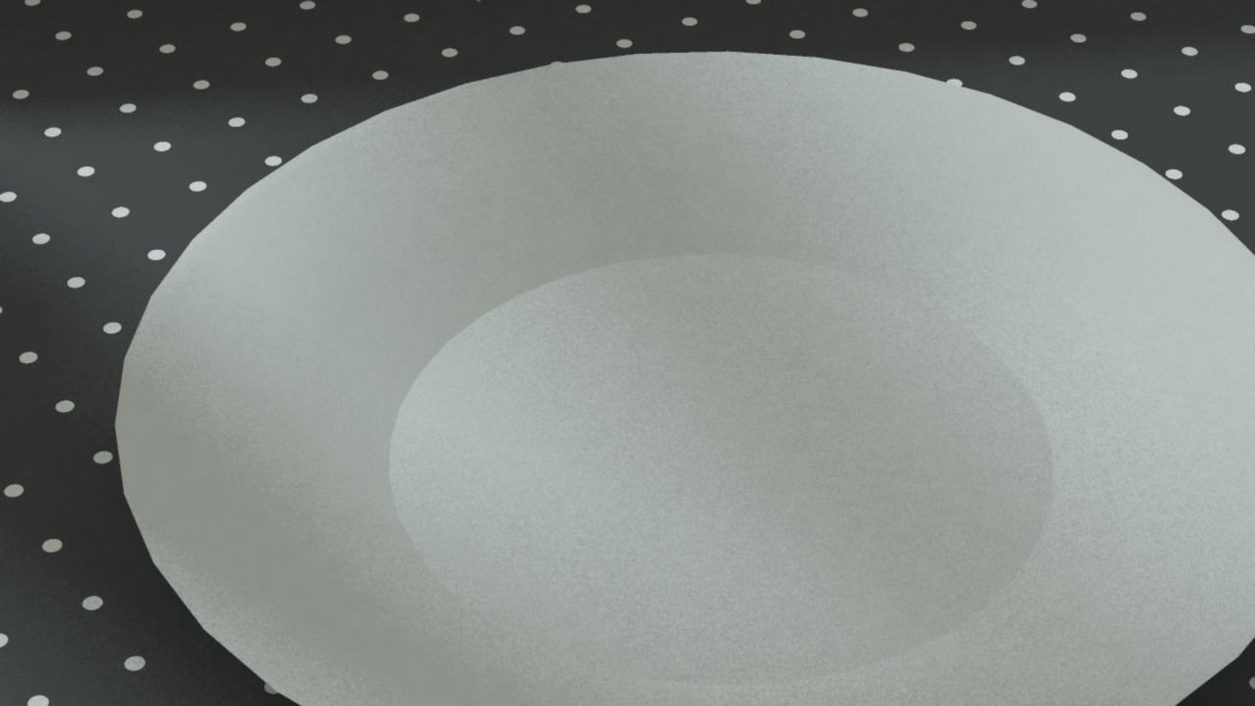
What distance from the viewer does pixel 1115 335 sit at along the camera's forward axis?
402mm

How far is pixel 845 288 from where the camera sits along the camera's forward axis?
0.421 metres

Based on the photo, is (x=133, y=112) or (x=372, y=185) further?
(x=133, y=112)

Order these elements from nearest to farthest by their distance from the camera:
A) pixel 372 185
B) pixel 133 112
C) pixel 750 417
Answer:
pixel 750 417 < pixel 372 185 < pixel 133 112

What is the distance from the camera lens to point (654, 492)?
15.15 inches

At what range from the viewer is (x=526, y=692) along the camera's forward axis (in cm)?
34.5

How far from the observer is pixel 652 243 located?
1.406 feet

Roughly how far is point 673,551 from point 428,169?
8.4cm

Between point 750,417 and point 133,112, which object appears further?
point 133,112

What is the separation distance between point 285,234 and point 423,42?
81 millimetres

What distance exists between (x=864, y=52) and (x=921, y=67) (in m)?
0.010

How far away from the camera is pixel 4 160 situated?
0.455 meters

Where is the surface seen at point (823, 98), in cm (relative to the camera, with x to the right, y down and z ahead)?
(3.1, -4.0, 44.1)

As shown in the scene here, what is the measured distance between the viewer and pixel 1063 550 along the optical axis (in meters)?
0.373

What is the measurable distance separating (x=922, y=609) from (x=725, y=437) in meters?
0.043

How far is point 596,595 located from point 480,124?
3.80 inches

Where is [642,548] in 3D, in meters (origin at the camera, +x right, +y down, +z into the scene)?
(0.002, 0.026, 0.376)

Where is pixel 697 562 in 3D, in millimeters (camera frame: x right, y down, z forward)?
(9, 28, 374)

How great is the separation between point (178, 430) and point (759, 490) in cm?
7.9

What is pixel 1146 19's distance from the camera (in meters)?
0.490

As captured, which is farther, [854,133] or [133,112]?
[133,112]

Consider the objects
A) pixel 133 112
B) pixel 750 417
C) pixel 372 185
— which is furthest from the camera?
pixel 133 112

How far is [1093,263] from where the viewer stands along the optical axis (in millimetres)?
413
